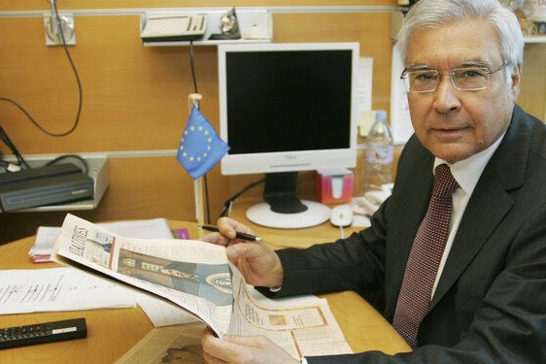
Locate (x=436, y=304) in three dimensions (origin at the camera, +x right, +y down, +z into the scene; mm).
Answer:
(313, 234, 1093)

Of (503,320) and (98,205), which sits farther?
(98,205)

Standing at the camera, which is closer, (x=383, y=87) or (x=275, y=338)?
(x=275, y=338)

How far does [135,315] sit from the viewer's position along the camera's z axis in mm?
1200

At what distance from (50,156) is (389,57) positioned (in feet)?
4.35

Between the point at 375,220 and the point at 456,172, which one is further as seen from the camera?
the point at 375,220

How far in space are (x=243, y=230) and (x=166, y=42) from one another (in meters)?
0.95

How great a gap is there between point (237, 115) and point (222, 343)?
3.58 feet

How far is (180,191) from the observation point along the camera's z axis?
7.50 feet

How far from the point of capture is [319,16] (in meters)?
2.17

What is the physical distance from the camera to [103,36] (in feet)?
6.98

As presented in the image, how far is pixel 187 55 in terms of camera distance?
2.17m

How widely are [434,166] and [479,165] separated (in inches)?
5.8

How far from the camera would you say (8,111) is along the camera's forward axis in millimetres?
2164

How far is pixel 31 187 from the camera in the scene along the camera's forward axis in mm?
1911

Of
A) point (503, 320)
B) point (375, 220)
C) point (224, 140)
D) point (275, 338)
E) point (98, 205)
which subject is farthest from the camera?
point (98, 205)

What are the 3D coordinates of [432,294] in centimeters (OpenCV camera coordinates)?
(32, 23, 115)

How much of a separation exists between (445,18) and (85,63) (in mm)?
1470

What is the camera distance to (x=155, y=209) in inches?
90.2

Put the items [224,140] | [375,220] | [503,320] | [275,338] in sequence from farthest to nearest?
1. [224,140]
2. [375,220]
3. [275,338]
4. [503,320]

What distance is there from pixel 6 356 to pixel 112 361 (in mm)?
193

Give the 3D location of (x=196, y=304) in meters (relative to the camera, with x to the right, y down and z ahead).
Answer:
(-0.12, 0.19, 0.89)

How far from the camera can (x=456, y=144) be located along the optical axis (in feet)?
3.64
